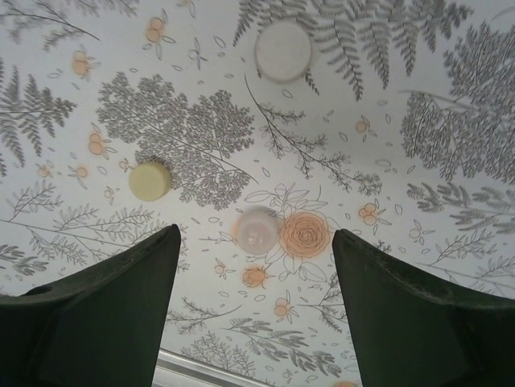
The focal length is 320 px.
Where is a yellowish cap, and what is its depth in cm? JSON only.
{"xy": [150, 181], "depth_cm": 24.0}
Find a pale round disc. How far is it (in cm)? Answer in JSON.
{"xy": [284, 51], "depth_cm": 22.0}
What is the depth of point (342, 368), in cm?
28.1
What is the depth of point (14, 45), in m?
0.233
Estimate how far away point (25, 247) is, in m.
0.274
